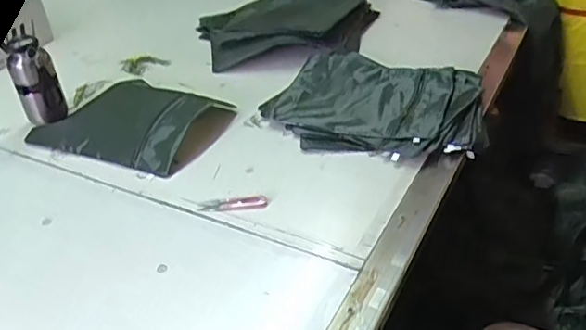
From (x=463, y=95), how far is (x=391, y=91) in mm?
135

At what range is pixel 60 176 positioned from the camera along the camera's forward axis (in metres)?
0.903

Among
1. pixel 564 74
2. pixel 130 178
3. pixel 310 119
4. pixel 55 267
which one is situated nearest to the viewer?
pixel 55 267

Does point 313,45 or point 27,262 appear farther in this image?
point 313,45

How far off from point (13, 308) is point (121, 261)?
0.140m

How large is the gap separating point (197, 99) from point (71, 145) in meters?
0.237

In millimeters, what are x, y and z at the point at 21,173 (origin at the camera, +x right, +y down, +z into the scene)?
(-457, 15, 919)

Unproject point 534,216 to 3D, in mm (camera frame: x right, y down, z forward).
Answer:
(529, 113, 1195)

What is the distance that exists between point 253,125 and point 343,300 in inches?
17.01

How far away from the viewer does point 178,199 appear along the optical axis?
84.3 cm

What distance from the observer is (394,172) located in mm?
869

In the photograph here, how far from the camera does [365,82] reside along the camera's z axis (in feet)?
3.605

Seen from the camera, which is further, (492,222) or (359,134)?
(492,222)

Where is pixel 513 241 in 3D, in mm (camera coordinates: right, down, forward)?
(487, 169, 1207)

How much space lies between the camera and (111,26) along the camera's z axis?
1.853m

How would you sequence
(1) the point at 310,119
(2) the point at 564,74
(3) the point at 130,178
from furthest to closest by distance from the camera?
(2) the point at 564,74, (1) the point at 310,119, (3) the point at 130,178

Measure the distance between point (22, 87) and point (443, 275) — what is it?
96.1 centimetres

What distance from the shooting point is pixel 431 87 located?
1.035 meters

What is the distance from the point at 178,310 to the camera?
669mm

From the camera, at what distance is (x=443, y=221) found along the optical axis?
123.6 cm

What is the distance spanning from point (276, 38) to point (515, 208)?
2.164 feet

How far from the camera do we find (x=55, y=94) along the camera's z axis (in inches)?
40.32

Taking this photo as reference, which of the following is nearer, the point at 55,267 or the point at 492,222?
the point at 55,267
